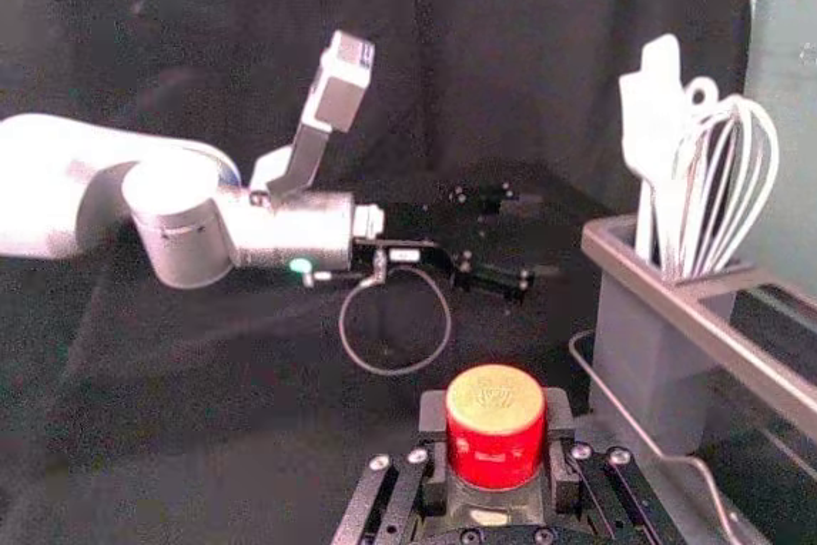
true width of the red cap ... 2.5 cm
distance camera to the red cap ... 13.4 cm
